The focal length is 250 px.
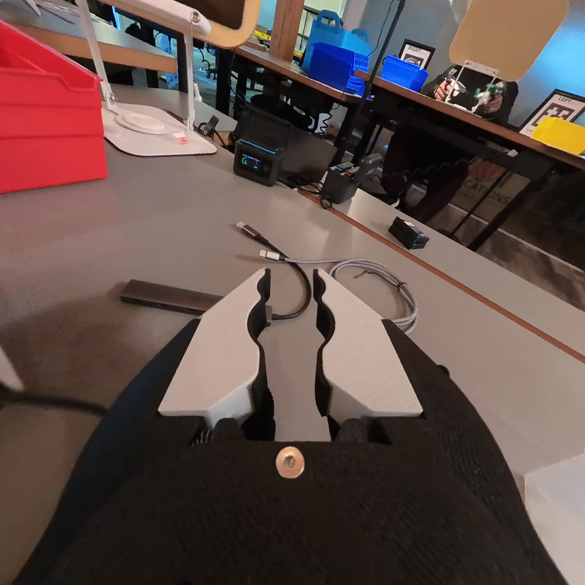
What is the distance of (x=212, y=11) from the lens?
1.102ft

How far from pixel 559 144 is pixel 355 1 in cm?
304.0

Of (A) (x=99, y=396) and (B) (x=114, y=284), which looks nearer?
(A) (x=99, y=396)

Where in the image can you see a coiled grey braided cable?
[381,271]

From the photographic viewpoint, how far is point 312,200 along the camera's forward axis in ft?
1.439

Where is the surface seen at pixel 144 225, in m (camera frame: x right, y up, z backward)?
(-0.160, 0.072, -0.267)

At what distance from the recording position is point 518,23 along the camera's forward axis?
0.963 m

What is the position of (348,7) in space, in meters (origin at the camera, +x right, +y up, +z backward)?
(0.644, 3.278, -2.826)

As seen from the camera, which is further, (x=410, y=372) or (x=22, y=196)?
(x=22, y=196)

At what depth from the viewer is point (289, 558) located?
39 millimetres

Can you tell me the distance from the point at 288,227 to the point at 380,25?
3966 mm

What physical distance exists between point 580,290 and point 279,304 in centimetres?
359.6

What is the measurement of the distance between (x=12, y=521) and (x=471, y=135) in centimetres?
179.8

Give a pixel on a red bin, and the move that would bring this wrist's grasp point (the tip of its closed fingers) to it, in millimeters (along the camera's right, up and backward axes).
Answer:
(47, 126), offset (-230, 143, -78)

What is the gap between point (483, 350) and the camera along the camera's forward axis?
28.3 cm

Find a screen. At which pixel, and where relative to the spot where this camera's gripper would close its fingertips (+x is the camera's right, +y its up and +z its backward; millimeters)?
[259,158], offset (-52, 201, -241)

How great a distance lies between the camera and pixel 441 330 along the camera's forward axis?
0.287m

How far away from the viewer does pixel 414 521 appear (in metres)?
0.042

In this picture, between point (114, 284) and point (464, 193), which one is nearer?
point (114, 284)

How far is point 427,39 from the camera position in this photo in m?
2.658
